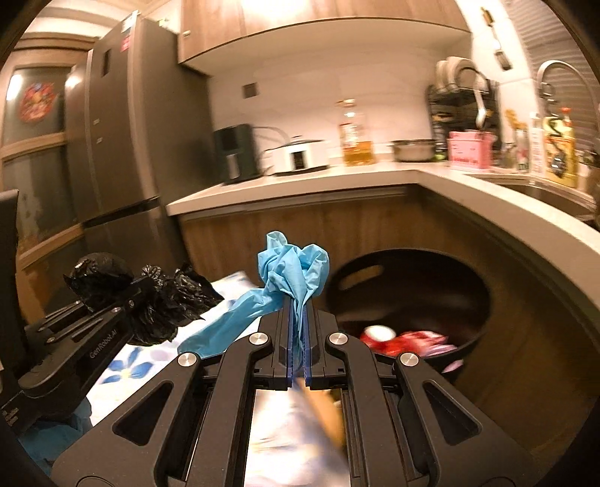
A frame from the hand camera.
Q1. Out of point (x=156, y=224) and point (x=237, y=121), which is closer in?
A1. point (x=156, y=224)

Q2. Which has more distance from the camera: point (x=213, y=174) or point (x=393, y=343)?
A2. point (x=213, y=174)

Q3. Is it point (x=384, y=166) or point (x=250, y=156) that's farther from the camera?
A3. point (x=250, y=156)

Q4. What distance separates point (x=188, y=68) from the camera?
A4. about 910 mm

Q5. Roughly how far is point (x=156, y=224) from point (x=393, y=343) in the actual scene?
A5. about 889 mm

